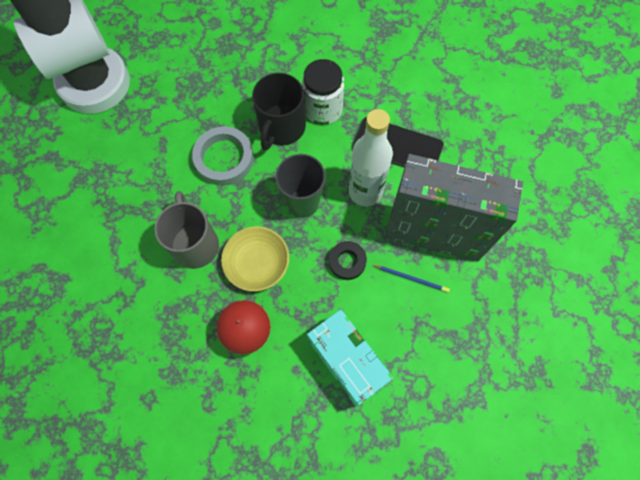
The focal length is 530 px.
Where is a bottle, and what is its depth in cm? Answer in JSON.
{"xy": [371, 161], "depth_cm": 77.1}
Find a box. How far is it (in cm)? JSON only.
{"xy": [452, 208], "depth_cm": 71.9}
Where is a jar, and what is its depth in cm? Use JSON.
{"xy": [323, 91], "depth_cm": 87.1}
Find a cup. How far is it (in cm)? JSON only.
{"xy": [301, 183], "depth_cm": 90.3}
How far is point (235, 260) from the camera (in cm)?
87.8
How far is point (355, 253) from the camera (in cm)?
86.8
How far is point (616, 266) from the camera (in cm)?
87.5
